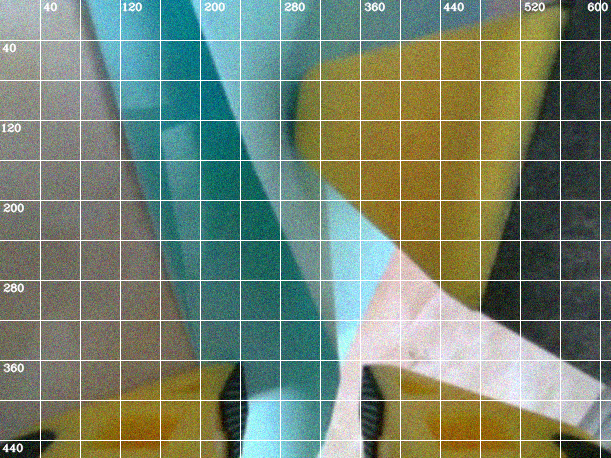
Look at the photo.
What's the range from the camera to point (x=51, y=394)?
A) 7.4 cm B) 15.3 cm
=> A
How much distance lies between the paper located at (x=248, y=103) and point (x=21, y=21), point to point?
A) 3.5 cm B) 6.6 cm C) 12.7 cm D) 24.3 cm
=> A
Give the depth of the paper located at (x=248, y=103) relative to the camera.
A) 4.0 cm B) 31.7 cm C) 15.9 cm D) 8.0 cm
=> D
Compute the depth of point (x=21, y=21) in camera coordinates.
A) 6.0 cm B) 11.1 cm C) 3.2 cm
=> A
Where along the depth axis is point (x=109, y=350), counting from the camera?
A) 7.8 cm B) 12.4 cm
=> A
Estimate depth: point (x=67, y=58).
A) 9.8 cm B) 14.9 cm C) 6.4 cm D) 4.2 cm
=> C
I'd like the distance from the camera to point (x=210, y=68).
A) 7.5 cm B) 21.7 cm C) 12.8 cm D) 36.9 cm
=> A
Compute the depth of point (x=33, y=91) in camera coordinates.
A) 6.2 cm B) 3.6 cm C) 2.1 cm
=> A
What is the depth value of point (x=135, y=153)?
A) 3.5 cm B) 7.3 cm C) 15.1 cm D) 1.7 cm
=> B
